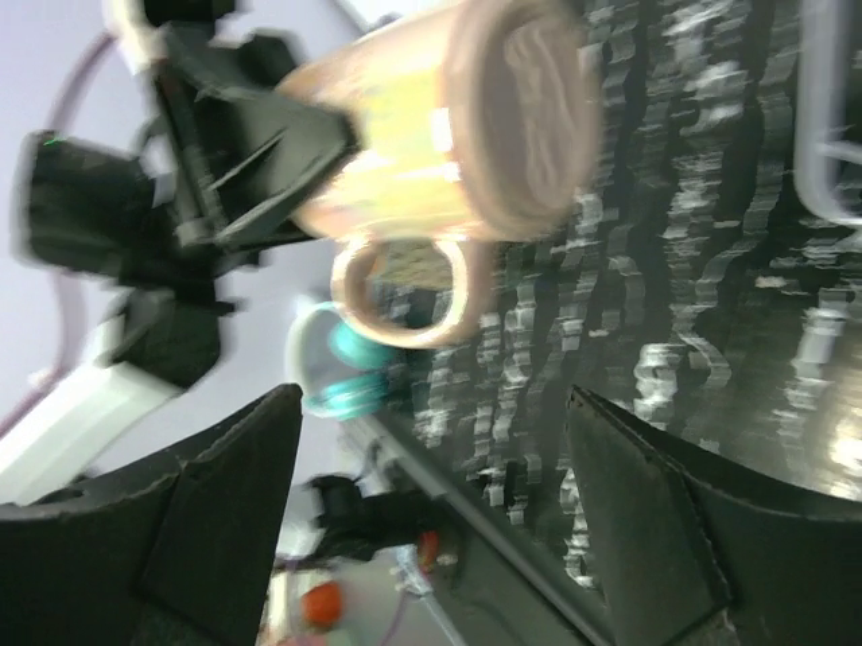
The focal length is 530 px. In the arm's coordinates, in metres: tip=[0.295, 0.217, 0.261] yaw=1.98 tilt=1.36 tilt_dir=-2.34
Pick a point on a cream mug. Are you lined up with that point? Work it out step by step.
Cream mug: at (472, 97)
Spot straight below the gripper: (860, 424)
Gap right in the picture ≈ 0.020 m (measured in the arm's xy plane; from this camera angle, the point appears left of the landing spot)
Gap up in the picture ≈ 0.087 m
Picture right, in the arm's axes = (cos(yaw), sin(yaw)) = (cos(1.98), sin(1.98)) = (-0.398, 0.917)
Picture up, in the arm's axes = (-sin(yaw), cos(yaw)) = (-0.917, -0.398)
Move = gap right × picture right + gap up × picture up = 0.020 × (-0.398, 0.917) + 0.087 × (-0.917, -0.398) = (-0.088, -0.016) m
New position = tip + move = (0.295, 0.217) + (-0.088, -0.016) = (0.207, 0.201) m
Distance to move = √((-0.088)² + (-0.016)²) = 0.089 m
Lined up (within 0.02 m)? 0.089 ≥ 0.02, so no
